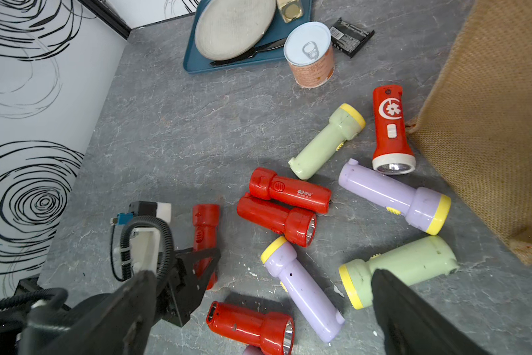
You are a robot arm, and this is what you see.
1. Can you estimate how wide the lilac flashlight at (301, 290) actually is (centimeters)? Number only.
3.6
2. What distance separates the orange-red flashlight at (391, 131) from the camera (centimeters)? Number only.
29.0
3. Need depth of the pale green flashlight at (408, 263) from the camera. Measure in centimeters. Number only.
24.8
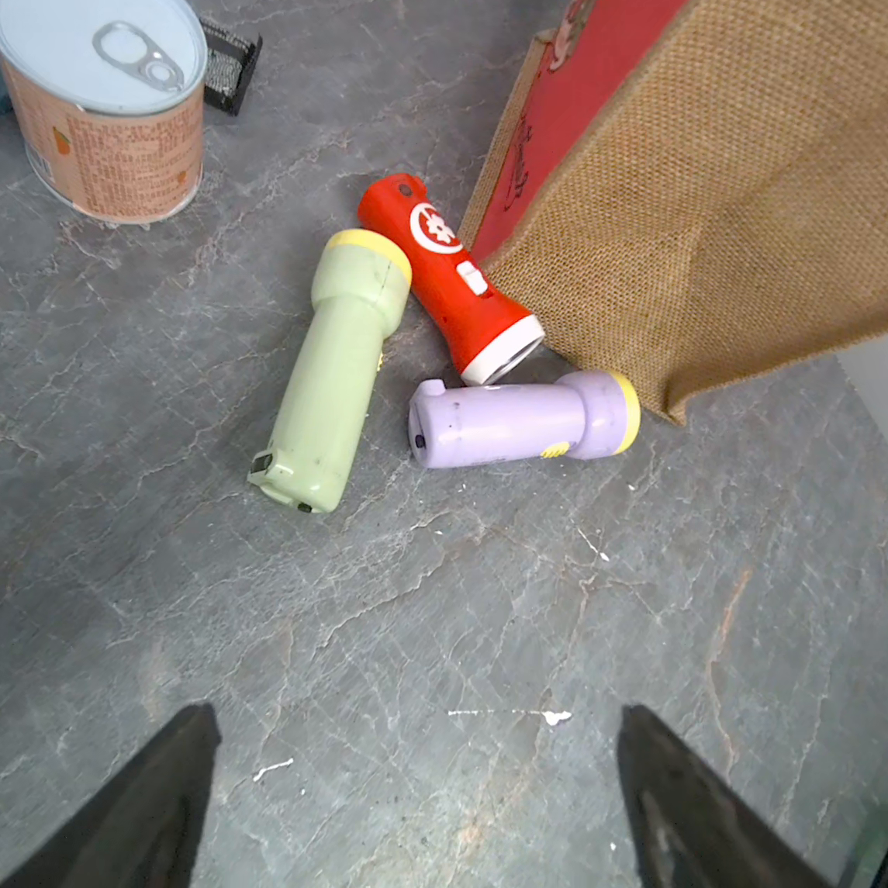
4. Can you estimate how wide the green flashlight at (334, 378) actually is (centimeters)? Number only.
3.5
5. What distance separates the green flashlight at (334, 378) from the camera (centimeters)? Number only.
22.4
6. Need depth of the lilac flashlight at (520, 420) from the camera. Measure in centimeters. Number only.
25.6
